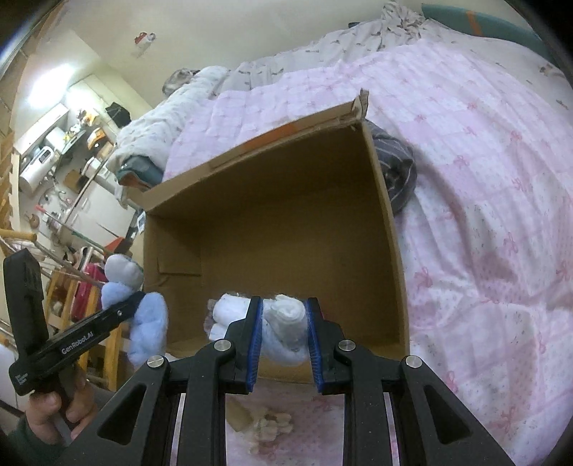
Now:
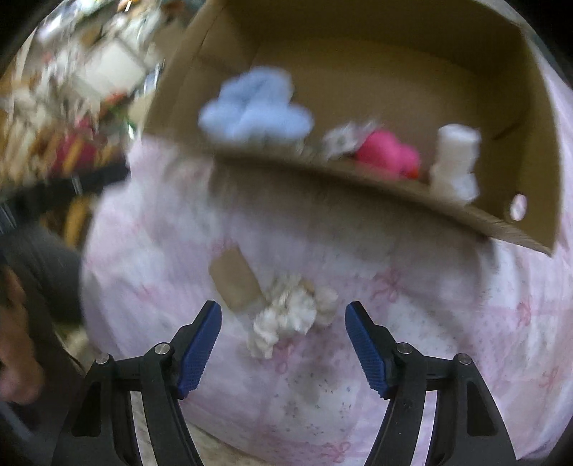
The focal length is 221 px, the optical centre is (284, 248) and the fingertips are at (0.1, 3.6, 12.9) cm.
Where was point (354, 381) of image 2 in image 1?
[315, 459]
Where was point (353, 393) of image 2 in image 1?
out of view
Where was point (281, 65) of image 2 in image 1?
[219, 260]
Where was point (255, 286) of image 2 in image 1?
[246, 416]
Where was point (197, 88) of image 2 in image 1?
[173, 304]
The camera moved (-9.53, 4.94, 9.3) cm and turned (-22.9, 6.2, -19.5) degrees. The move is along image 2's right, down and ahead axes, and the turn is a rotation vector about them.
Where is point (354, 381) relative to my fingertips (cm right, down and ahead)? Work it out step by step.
Match in image 1: (315, 459)
Lens distortion: too large to triangulate
Depth by eye ≈ 12.2 cm
Right of the camera ≈ 4.6 cm
Down from the camera ≈ 8.8 cm
From the fingertips = (right, down, depth) - fingertips = (4.6, 8.8, 12.2) - (0.1, 3.6, 12.9) = (4.5, 5.2, -0.7) cm
Between the fingers? no
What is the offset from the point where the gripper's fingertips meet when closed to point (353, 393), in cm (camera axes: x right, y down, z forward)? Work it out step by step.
Match in image 1: out of view, so can't triangulate
Depth by eye ≈ 11.9 cm
Right of the camera ≈ 4.6 cm
Down from the camera ≈ 9.7 cm
From the fingertips = (right, down, depth) - fingertips = (4.6, 9.7, 11.9) - (0.1, 3.6, 12.9) = (4.5, 6.1, -1.0) cm
Between the fingers? no
